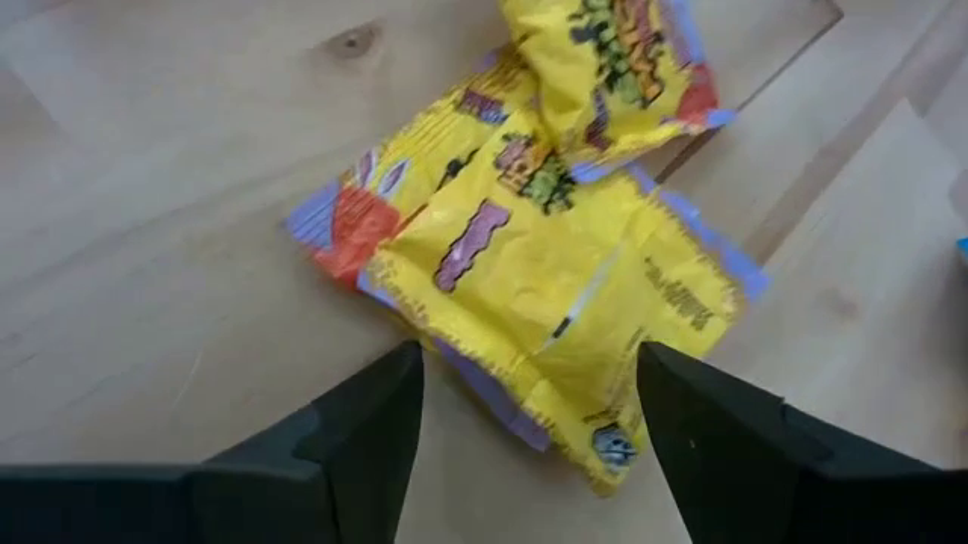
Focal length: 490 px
Q: lateral offset of the crinkly yellow packet at (x=546, y=271) from the end effector's fingertips. Report lengths in millimetres. Leave out the unit. Count right as positive.
3
what's the forward distance to the crinkly yellow packet at (x=546, y=271) from the fingertips along the tool axis
Report lengths in millimetres. Leave out the unit.
10
